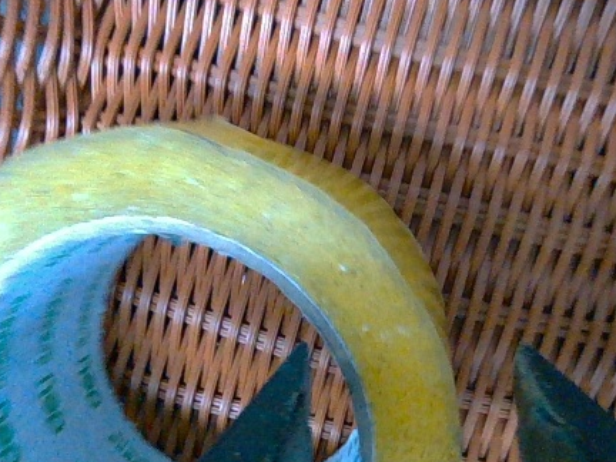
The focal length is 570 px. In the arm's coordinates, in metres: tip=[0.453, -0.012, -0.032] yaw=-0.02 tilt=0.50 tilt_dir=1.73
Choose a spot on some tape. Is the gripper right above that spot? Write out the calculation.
Tape: pixel (254, 208)
Spot straight below the gripper: (398, 358)
Gap right in the picture ≈ -0.025 m
Gap up in the picture ≈ 0.026 m
Picture right, in the arm's axes = (cos(yaw), sin(yaw)) = (cos(-0.02), sin(-0.02)) = (1.000, -0.020)
Picture up, in the arm's axes = (-sin(yaw), cos(yaw)) = (0.020, 1.000)
Move = gap right × picture right + gap up × picture up = -0.025 × (1.000, -0.020) + 0.026 × (0.020, 1.000) = (-0.024, 0.026) m
Goal = tip + move = (0.453, -0.012) + (-0.024, 0.026) = (0.429, 0.014) m
Distance to move = √((-0.024)² + 0.026²) = 0.035 m
Lined up (within 0.02 m)? 0.035 ≥ 0.02, so no
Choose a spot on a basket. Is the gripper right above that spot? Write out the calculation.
Basket: pixel (539, 96)
Spot straight below the gripper: (398, 358)
Gap right in the picture ≈ 0.035 m
Gap up in the picture ≈ 0.057 m
Picture right, in the arm's axes = (cos(yaw), sin(yaw)) = (cos(-0.02), sin(-0.02)) = (1.000, -0.020)
Picture up, in the arm's axes = (-sin(yaw), cos(yaw)) = (0.020, 1.000)
Move = gap right × picture right + gap up × picture up = 0.035 × (1.000, -0.020) + 0.057 × (0.020, 1.000) = (0.036, 0.056) m
Goal = tip + move = (0.453, -0.012) + (0.036, 0.056) = (0.489, 0.044) m
Distance to move = √(0.036² + 0.056²) = 0.067 m
Lined up (within 0.02 m)? 0.067 ≥ 0.02, so no
